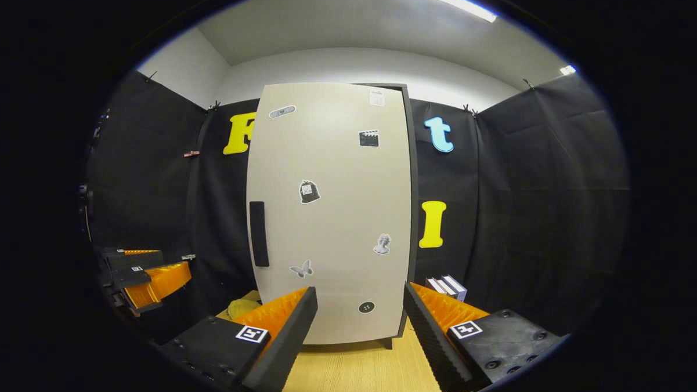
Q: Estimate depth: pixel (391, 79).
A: 115.3 centimeters
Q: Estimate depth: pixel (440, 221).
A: 104.1 centimeters
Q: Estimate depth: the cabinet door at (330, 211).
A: 34.5 centimeters
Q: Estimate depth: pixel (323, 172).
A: 34.6 centimeters
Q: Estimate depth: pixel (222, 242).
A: 85.1 centimeters
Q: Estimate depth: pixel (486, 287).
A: 80.7 centimeters
